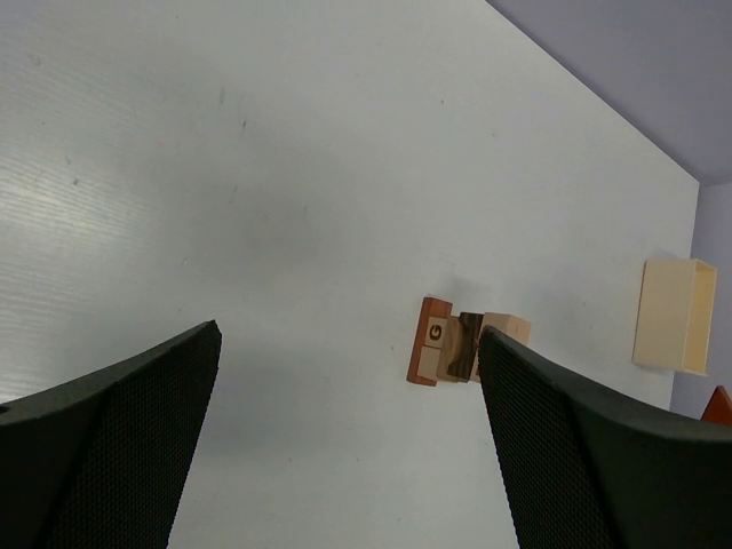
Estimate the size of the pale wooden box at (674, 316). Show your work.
True span ≈ 16.2 cm
Edges: (668, 367), (681, 259)
Span in pixels = √((681 − 668)² + (367 − 259)²) = 109 px
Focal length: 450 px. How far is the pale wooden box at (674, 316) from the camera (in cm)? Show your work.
Depth = focal length × true span ÷ span in pixels = 450 × 16.2 ÷ 109 = 66.9 cm
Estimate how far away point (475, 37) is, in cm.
51.2
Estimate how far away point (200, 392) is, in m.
0.133
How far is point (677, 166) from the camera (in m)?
0.764
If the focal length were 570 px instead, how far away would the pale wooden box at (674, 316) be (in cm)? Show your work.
Depth = focal length × true span ÷ span in pixels = 570 × 16.2 ÷ 109 = 84.7 cm
